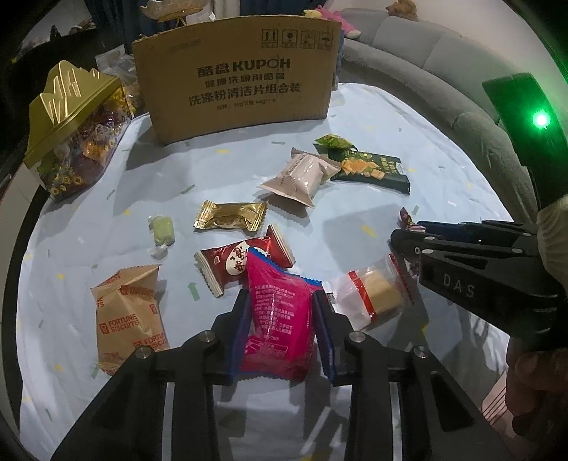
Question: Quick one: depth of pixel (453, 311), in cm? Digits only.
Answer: 13.2

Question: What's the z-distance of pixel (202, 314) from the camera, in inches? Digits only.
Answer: 5.3

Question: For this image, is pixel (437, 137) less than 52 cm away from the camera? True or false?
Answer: true

